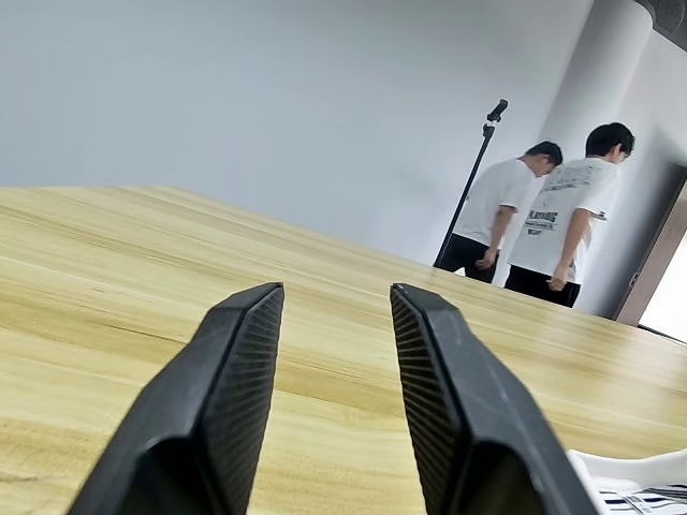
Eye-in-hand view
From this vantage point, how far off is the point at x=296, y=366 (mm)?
Approximately 236 millimeters.

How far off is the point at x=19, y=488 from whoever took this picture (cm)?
Somewhere near 10.8 centimeters.

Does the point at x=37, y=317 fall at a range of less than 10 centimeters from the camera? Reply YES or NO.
NO.

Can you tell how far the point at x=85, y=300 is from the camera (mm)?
Looks like 233 millimeters.

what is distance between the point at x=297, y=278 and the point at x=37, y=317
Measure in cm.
28.2 centimeters or so.

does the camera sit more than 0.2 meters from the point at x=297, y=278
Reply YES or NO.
YES.

